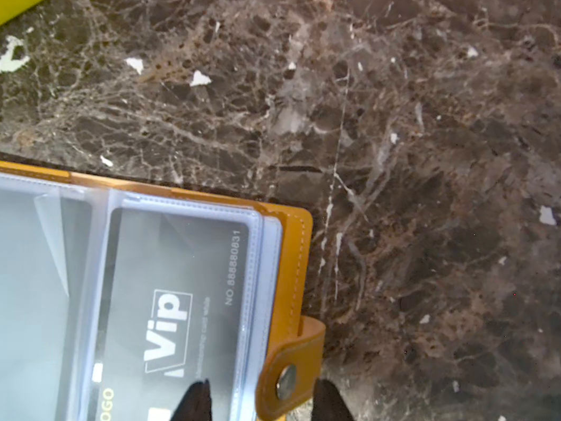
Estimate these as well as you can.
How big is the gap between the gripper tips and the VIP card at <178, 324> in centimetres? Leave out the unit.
5.4
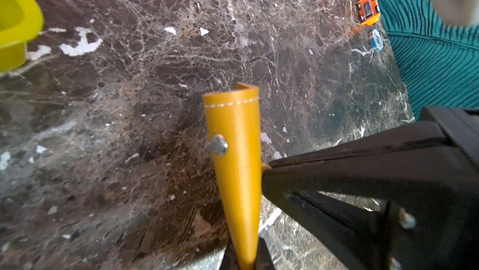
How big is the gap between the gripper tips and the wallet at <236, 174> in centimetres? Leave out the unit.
4.4
